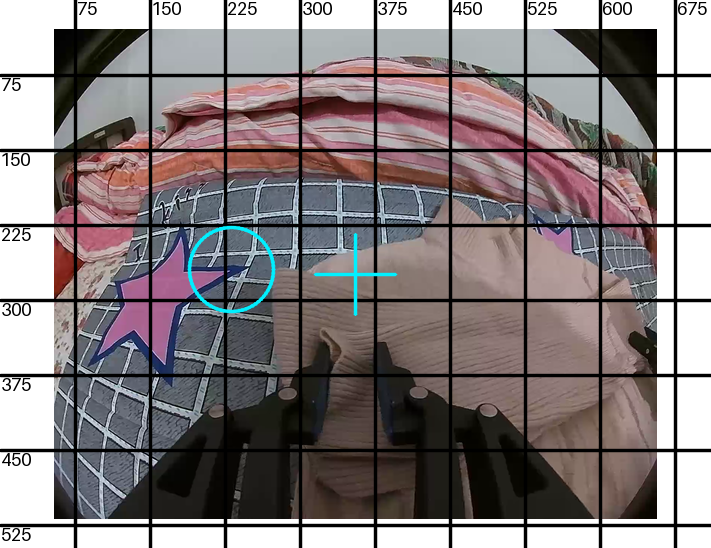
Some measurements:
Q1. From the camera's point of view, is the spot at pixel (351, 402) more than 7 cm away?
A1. yes

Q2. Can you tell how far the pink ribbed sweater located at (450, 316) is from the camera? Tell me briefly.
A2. Its depth is about 13.9 cm.

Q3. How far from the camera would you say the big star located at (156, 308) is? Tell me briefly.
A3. It's 15.1 cm away.

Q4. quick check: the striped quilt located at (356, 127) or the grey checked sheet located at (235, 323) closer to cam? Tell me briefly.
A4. Should be the grey checked sheet.

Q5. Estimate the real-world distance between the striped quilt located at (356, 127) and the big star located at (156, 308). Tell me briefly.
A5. The distance is about 27.9 cm.

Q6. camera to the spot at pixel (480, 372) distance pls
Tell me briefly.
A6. Looks like 11.0 cm.

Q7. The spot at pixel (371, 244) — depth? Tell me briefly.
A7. It's 21.3 cm away.

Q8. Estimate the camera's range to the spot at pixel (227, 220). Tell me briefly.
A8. It's roughly 21.4 cm from the lens.

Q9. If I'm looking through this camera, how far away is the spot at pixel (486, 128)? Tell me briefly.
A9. Around 20.0 cm.

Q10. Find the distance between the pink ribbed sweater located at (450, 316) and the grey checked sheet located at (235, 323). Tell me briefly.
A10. Approximately 14.6 cm.

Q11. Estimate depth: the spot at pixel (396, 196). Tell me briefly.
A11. Estimated at 22.3 cm.

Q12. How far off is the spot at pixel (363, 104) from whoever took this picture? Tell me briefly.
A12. Somewhere near 20.8 cm.

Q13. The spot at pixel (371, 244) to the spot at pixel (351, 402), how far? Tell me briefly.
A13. 14.8 cm

